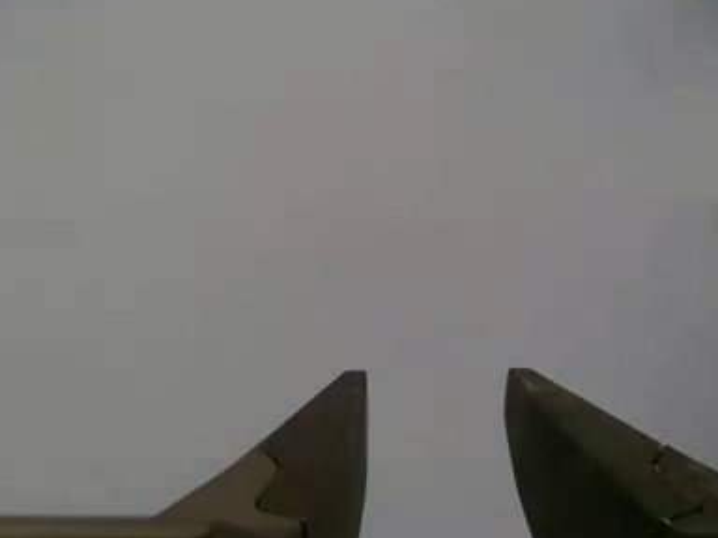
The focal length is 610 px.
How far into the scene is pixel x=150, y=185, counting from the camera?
around 32.8 centimetres
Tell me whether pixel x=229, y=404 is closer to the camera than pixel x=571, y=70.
yes
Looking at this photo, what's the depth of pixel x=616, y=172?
around 35.2 centimetres
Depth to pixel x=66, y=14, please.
around 37.4 centimetres
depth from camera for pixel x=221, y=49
around 37.1 centimetres
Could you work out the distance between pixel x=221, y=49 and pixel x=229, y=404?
around 21.6 centimetres
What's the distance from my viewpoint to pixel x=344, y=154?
around 34.5 centimetres
